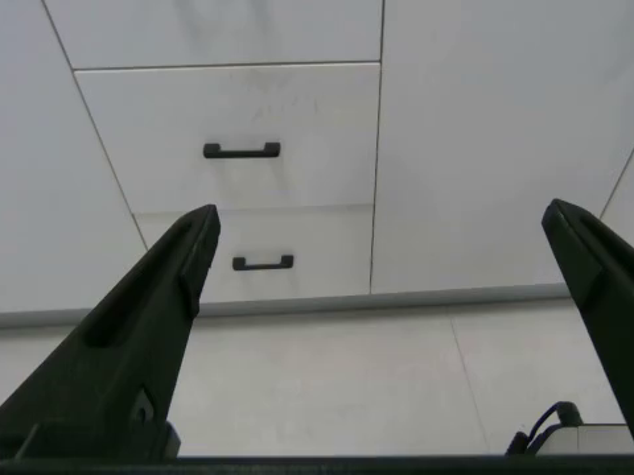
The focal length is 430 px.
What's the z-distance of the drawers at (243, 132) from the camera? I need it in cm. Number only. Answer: 59.8
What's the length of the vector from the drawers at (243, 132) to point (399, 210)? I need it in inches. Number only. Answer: 10.4
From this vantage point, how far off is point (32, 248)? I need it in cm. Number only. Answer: 74.0
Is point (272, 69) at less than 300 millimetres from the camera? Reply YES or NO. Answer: NO
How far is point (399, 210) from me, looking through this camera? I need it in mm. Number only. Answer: 683
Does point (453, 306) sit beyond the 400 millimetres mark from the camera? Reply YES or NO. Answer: YES
